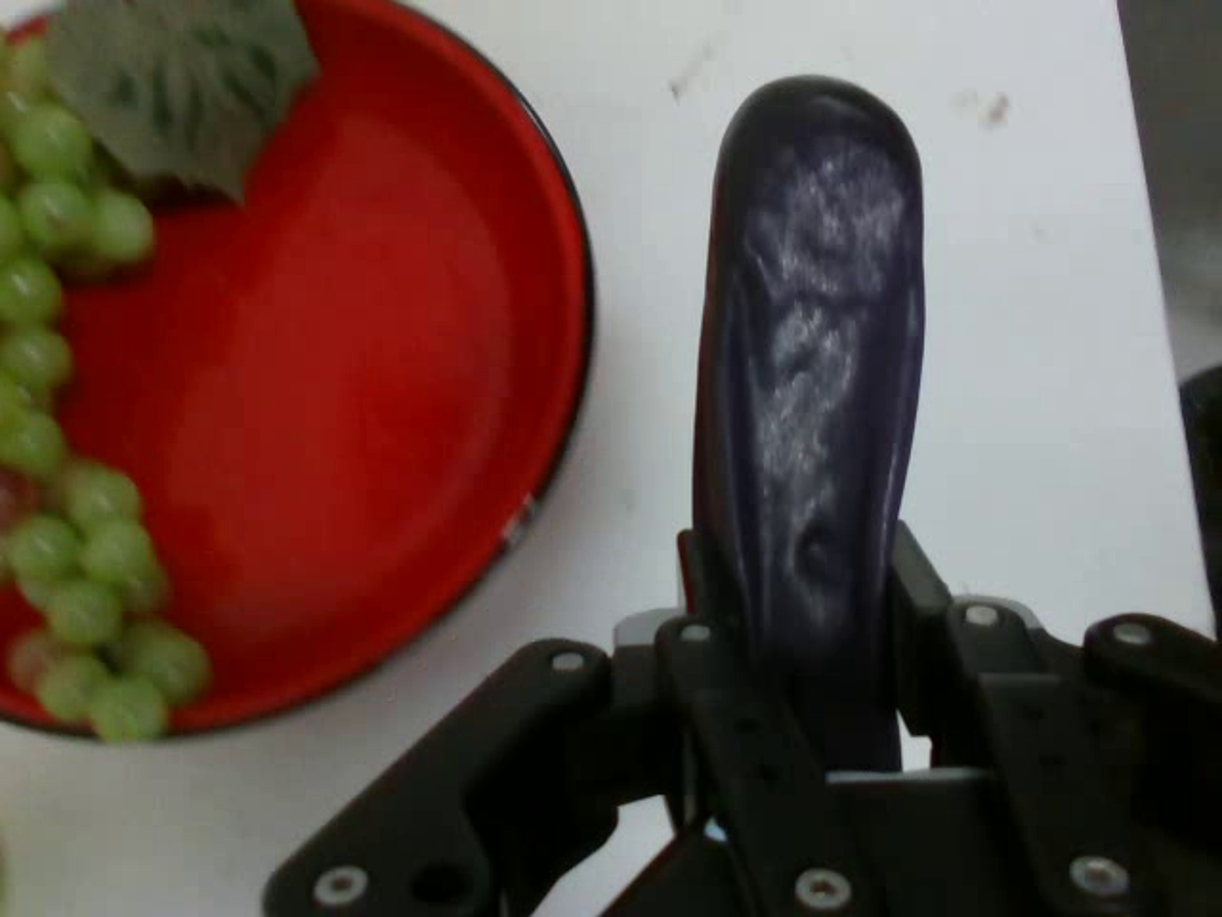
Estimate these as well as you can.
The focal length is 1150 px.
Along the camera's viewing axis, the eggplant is 17.0 cm out.
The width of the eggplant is 3.3 cm.
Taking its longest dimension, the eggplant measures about 8.9 cm.
